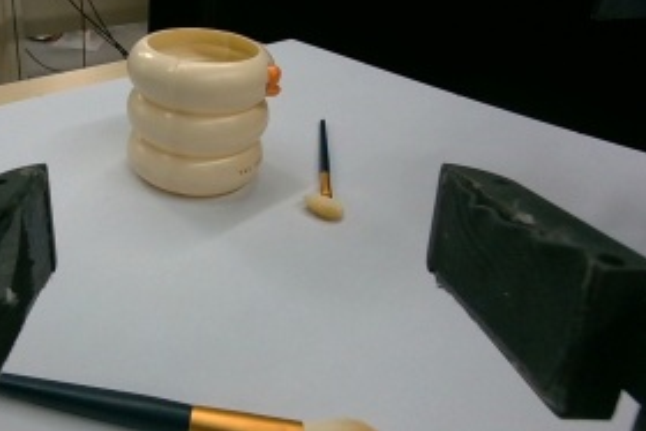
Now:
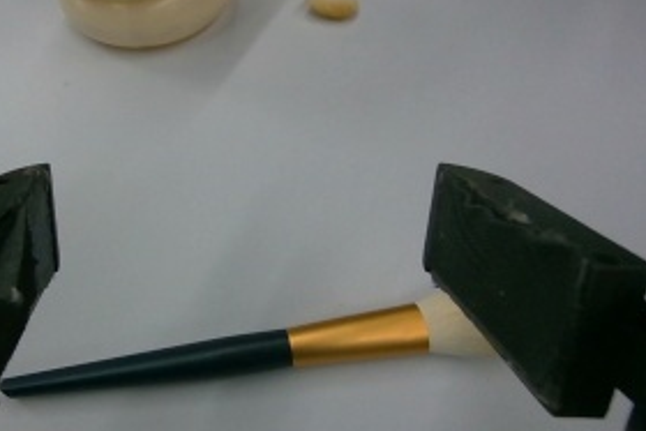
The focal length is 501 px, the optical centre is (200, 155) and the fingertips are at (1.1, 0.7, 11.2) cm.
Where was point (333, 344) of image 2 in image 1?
[225, 428]
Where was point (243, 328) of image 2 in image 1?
[169, 392]
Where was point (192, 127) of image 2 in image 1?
[186, 256]
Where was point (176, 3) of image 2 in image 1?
[207, 167]
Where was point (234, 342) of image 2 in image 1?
[156, 401]
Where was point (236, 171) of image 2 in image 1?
[206, 294]
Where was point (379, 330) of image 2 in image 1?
[265, 430]
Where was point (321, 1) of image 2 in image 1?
[315, 202]
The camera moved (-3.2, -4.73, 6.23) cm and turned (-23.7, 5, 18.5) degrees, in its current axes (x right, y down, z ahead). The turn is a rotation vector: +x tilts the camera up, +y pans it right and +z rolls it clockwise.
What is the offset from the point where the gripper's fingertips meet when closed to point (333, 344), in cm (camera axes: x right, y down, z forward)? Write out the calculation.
Match in image 1: (225, 428)
Lens distortion: small
Without the rotation = (225, 428) rotated by (23.7, -5, -18.5) degrees = (225, 188)
Shift in y = 188 - 344 = -156 px
Pixels from centre = 188 - 155 = 33 px
Depth = (focal length * move down - pixels from centre * move ahead) / shift = (501 * (-4.73) - 33 * 6.23) / (-156) = (-2369.73 - 205.59) / (-156) = -2575.32 / (-156) = 16.5 cm
Right of the camera = (x - centre x) * depth / focal length = (333 - 200) * 16.5 / 501 = 4.4 cm
Down from the camera = (y - centre y) * depth / focal length = (344 - 155) * 16.5 / 501 = 6.2 cm
From the fingertips = (right, down, depth) - fingertips = (4.4, 6.2, 16.5) - (1.1, 0.7, 11.2) = (3.3, 5.5, 5.3) cm
Between the fingers? no
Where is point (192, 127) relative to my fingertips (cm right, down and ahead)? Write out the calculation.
Match in image 1: (186, 256)
Lens distortion: small
Without the rotation = (186, 256) rotated by (23.7, -5, -18.5) degrees = (141, 56)
Shift in y = 56 - 127 = -71 px
Pixels from centre = 56 - 155 = -99 px
Depth = (focal length * move down - pixels from centre * move ahead) / shift = (501 * (-4.73) - (-99) * 6.23) / (-71) = (-2369.73 - (-616.77)) / (-71) = -1752.96 / (-71) = 24.7 cm
Right of the camera = (x - centre x) * depth / focal length = (192 - 200) * 24.7 / 501 = -0.4 cm
Down from the camera = (y - centre y) * depth / focal length = (127 - 155) * 24.7 / 501 = -1.4 cm
From the fingertips = (right, down, depth) - fingertips = (-0.4, -1.4, 24.7) - (1.1, 0.7, 11.2) = (-1.5, -2.1, 13.5) cm
Between the fingers? no
